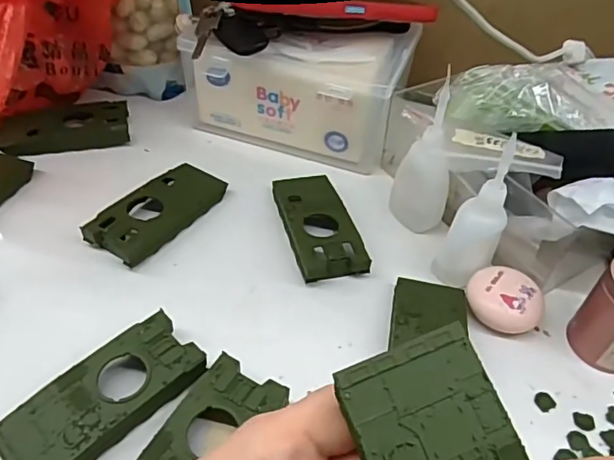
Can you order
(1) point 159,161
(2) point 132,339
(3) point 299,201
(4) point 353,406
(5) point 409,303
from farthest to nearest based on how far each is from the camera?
(1) point 159,161, (3) point 299,201, (5) point 409,303, (2) point 132,339, (4) point 353,406

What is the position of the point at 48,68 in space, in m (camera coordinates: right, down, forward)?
(-0.212, -0.133, 0.442)

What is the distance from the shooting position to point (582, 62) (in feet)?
1.376

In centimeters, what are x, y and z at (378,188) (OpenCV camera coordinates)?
(6.0, -3.5, 45.0)

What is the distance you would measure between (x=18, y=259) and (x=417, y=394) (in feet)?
1.010

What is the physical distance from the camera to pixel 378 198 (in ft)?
1.438

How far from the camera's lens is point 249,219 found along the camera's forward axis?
1.343 ft

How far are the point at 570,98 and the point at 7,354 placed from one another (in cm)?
42.1

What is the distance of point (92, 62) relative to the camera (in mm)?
458

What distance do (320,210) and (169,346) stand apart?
0.152 m

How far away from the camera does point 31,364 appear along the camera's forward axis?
12.37 inches

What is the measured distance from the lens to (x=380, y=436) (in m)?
0.162

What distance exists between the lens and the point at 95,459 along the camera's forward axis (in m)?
0.271

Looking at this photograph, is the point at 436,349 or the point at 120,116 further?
the point at 120,116

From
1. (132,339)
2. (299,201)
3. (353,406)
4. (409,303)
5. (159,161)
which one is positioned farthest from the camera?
(159,161)

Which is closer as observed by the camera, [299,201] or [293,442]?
[293,442]

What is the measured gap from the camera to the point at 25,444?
0.267m

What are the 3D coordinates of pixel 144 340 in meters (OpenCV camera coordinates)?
(-0.093, 0.063, 0.306)

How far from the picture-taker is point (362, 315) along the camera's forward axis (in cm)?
35.0

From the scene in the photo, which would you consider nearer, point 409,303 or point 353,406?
point 353,406

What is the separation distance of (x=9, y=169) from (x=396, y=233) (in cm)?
30.4

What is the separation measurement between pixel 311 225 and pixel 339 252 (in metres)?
0.034

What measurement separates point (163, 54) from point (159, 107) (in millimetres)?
49
